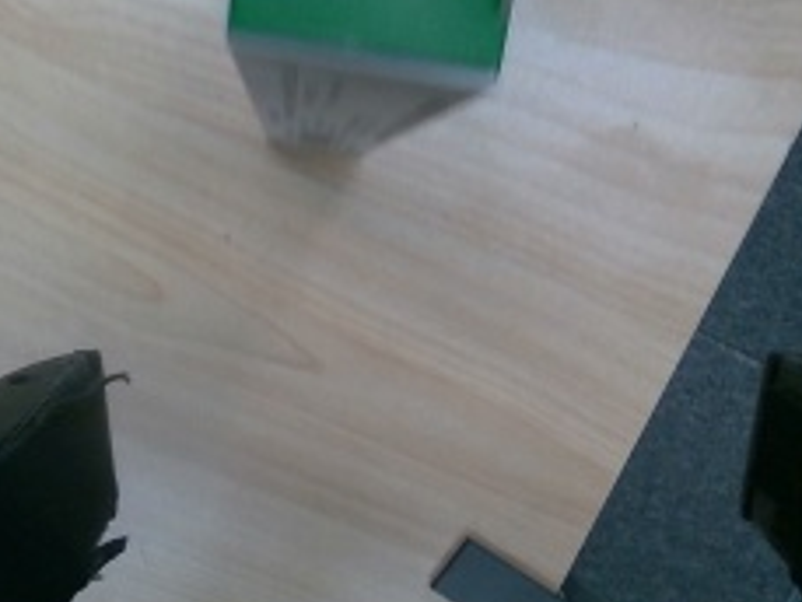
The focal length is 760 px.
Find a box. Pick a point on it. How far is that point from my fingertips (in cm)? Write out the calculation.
Where the fingertips would meet: pixel (426, 404), depth ≈ 11.2 cm
Box: pixel (372, 5), depth ≈ 7.4 cm
Forward = object depth - fingertip depth = 7.4 - 11.2 = -3.8 cm
Right of the fingertips ≈ -0.8 cm
Down from the fingertips ≈ -4.2 cm
Total distance = √(forward² + right² + down²) = √((-3.8)² + (-0.8)² + (-4.2)²) = 5.7 cm
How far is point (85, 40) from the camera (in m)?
0.203
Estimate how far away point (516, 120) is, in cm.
21.5
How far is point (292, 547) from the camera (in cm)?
23.6
